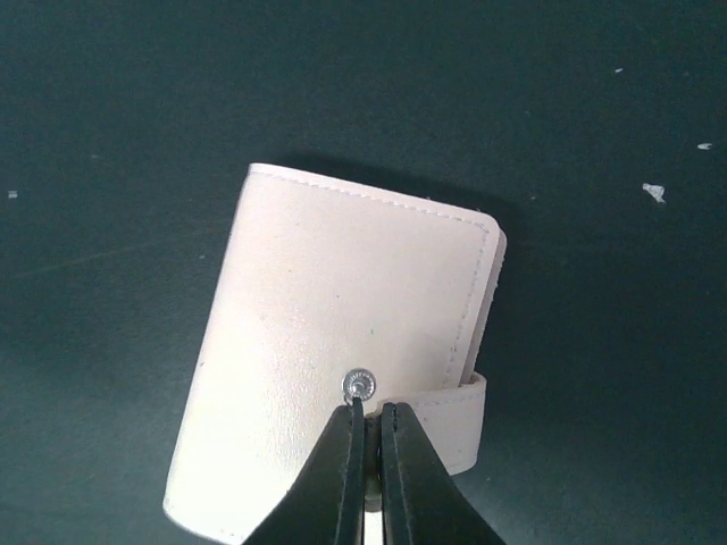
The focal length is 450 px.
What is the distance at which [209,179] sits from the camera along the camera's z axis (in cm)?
14.6

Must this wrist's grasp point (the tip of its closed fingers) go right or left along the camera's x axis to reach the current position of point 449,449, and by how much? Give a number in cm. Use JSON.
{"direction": "right", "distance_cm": 2.1}

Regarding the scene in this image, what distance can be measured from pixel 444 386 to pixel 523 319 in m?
0.033

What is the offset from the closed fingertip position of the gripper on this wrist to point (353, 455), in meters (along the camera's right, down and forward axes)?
(-0.004, -0.004, -0.025)

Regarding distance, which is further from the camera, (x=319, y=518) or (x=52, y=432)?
(x=52, y=432)

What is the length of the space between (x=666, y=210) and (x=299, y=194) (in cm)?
10.3

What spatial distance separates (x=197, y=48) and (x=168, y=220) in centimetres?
5.9

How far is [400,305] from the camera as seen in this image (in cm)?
11.8

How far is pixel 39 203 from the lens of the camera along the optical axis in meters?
0.156

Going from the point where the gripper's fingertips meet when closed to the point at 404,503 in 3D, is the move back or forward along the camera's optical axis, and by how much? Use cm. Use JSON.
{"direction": "back", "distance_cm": 3.8}

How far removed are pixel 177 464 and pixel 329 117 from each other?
0.114 meters

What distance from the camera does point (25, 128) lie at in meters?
0.158

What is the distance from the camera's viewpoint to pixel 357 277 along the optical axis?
0.120 meters

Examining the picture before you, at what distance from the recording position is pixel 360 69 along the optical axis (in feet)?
0.458

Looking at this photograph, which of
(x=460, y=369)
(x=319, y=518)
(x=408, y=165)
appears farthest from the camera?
(x=408, y=165)

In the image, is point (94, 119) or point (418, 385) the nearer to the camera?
point (418, 385)

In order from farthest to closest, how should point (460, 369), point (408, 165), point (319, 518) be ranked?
1. point (408, 165)
2. point (460, 369)
3. point (319, 518)

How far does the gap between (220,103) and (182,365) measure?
3.42 inches

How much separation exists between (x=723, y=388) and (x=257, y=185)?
14.1cm

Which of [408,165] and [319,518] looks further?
[408,165]

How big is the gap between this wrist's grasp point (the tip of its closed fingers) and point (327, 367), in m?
0.028

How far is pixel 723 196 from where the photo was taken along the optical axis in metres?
0.122

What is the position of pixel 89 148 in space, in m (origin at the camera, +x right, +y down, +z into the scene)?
(-0.094, -0.044, 0.154)

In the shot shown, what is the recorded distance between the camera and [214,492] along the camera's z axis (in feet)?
0.402

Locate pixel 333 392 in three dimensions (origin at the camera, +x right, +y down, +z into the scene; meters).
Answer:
(-0.007, 0.032, 0.119)

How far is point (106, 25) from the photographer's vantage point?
155 mm

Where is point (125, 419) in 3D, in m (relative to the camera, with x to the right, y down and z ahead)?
(-0.078, 0.049, 0.147)
